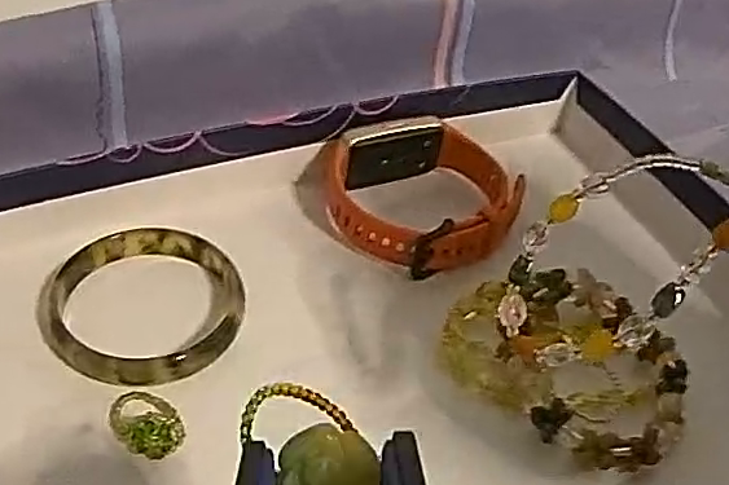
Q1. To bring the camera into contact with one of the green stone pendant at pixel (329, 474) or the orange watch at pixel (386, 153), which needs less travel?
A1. The green stone pendant.

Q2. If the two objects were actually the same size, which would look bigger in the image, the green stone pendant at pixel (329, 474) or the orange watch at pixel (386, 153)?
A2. The green stone pendant.

